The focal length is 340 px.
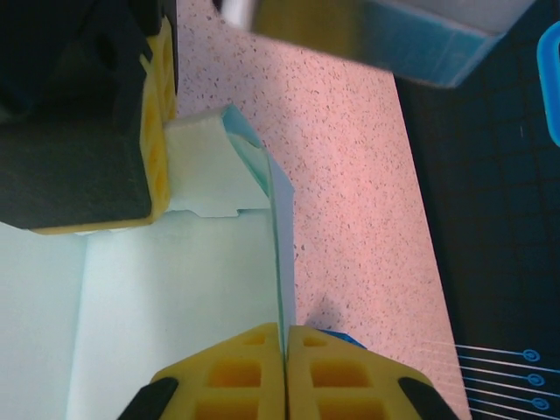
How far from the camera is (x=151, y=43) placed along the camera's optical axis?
81mm

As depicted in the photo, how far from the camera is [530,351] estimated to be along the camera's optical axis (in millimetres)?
448

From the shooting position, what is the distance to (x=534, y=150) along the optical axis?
0.383m

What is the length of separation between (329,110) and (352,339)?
19.8 cm

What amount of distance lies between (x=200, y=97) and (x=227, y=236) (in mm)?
120

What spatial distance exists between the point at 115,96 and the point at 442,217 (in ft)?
1.579

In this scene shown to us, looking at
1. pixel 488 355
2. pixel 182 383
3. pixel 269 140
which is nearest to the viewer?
pixel 182 383

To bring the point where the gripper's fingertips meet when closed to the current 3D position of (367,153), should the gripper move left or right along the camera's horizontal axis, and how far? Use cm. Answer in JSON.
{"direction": "right", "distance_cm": 8.9}

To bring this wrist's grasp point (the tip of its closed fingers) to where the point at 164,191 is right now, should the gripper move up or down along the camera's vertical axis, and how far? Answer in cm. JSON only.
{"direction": "up", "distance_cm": 4.2}

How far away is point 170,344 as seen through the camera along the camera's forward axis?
0.429 ft

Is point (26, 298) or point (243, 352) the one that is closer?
point (243, 352)

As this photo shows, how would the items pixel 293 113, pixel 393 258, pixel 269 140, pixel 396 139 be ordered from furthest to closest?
1. pixel 396 139
2. pixel 393 258
3. pixel 293 113
4. pixel 269 140

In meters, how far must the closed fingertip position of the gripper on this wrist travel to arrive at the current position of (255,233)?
0.044

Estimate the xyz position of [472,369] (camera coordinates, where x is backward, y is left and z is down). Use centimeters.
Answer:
(-50.6, -28.6, 23.3)

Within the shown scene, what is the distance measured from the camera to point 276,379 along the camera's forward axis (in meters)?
0.063

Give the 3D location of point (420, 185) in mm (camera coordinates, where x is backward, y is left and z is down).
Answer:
(-467, -190, -39)

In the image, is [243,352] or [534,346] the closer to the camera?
[243,352]

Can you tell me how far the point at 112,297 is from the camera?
0.464 ft

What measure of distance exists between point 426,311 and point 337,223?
0.212 m

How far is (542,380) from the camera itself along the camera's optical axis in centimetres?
45.0

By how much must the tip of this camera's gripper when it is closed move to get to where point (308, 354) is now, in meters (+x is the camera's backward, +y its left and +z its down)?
(0.021, -0.004, -0.005)

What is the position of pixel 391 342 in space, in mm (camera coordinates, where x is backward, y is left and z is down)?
(-354, -115, 134)

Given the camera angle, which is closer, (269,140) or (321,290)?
(269,140)

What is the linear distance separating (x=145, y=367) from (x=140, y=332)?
0.043ft

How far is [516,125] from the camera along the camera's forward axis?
0.386m

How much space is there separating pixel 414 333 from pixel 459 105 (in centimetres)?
28.0

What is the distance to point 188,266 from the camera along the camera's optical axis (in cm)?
13.1
